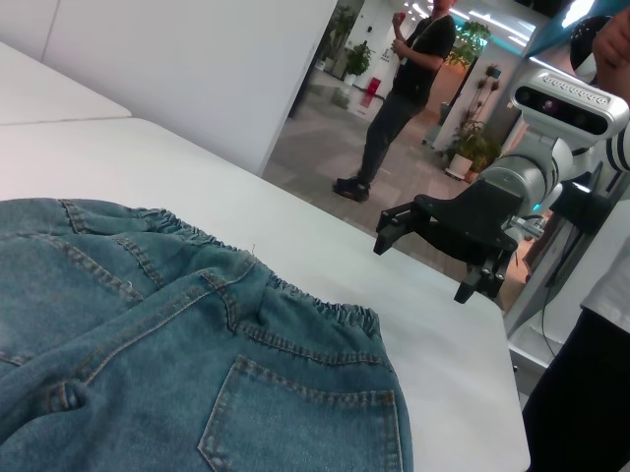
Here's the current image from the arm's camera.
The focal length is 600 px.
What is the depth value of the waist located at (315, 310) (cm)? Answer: 47.9
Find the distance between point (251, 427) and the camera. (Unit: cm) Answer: 34.4
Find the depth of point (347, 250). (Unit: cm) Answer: 74.7
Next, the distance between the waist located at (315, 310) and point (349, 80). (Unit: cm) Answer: 469.8
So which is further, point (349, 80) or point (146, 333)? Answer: point (349, 80)
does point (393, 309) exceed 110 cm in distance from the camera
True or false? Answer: False
